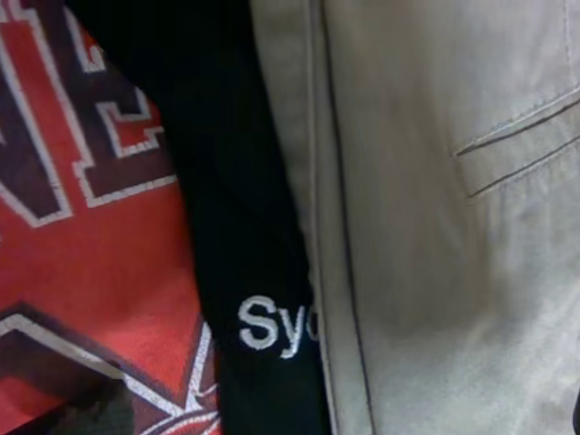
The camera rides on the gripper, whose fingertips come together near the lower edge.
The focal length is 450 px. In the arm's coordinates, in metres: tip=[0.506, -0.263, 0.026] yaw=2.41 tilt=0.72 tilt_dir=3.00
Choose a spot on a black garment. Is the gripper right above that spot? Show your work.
Black garment: pixel (241, 209)
Spot straight below the gripper: (334, 407)
Error right in the picture ≈ -0.018 m
Error up in the picture ≈ 0.043 m
Picture right, in the arm's axes = (cos(yaw), sin(yaw)) = (cos(2.41), sin(2.41)) = (-0.744, 0.668)
Picture up, in the arm's axes = (-sin(yaw), cos(yaw)) = (-0.668, -0.744)
Move = error right × picture right + error up × picture up = -0.018 × (-0.744, 0.668) + 0.043 × (-0.668, -0.744) = (-0.015, -0.044) m
New position = tip + move = (0.506, -0.263) + (-0.015, -0.044) = (0.491, -0.307) m
Length of the move = √((-0.015)² + (-0.044)²) = 0.046 m
Lined up (within 0.02 m)? 0.046 ≥ 0.02, so no
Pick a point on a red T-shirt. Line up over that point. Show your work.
Red T-shirt: pixel (32, 209)
Spot straight below the gripper: (334, 407)
Error right in the picture ≈ -0.054 m
Error up in the picture ≈ 0.042 m
Picture right, in the arm's axes = (cos(yaw), sin(yaw)) = (cos(2.41), sin(2.41)) = (-0.744, 0.668)
Picture up, in the arm's axes = (-sin(yaw), cos(yaw)) = (-0.668, -0.744)
Move = error right × picture right + error up × picture up = -0.054 × (-0.744, 0.668) + 0.042 × (-0.668, -0.744) = (0.012, -0.067) m
New position = tip + move = (0.506, -0.263) + (0.012, -0.067) = (0.518, -0.330) m
Length of the move = √(0.012² + (-0.067)²) = 0.068 m
Already lined up (within 0.02 m)? 0.068 ≥ 0.02, so no
